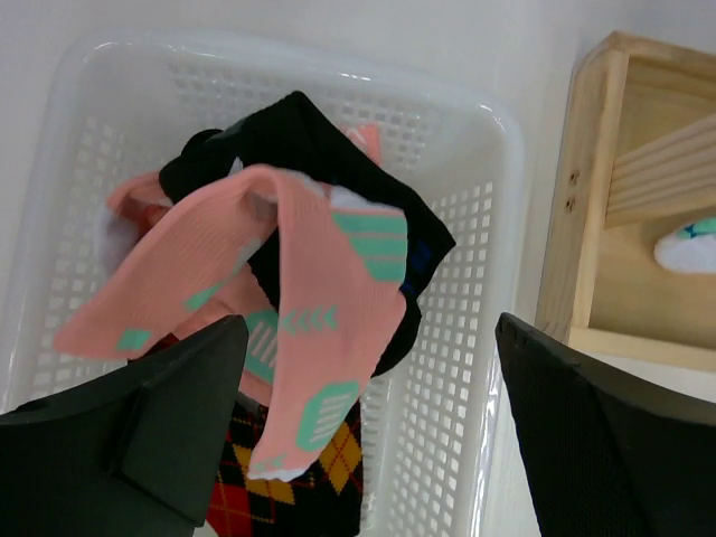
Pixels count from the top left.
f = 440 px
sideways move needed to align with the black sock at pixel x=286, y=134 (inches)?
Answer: left: 1.8 inches
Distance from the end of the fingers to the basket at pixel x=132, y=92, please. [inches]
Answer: 8.5 inches
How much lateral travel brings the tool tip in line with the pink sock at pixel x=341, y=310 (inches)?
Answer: left: 0.5 inches
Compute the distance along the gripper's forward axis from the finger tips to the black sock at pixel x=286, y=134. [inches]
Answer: 5.5 inches
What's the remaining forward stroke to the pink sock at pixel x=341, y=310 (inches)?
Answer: 2.2 inches
